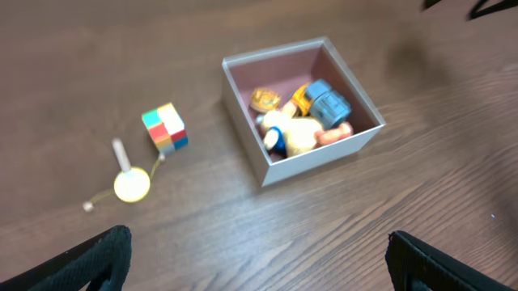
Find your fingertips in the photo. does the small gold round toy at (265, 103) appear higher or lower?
Higher
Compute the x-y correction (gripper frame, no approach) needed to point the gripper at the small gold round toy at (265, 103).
Right: 0.9 centimeters; down: 5.9 centimeters
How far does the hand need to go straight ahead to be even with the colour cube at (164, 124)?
29.7 centimeters
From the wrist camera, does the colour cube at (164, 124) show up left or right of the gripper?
Left
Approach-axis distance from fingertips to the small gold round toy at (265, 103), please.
36.1 centimeters
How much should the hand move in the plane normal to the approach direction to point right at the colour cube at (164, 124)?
Left: 14.3 centimeters; down: 7.2 centimeters
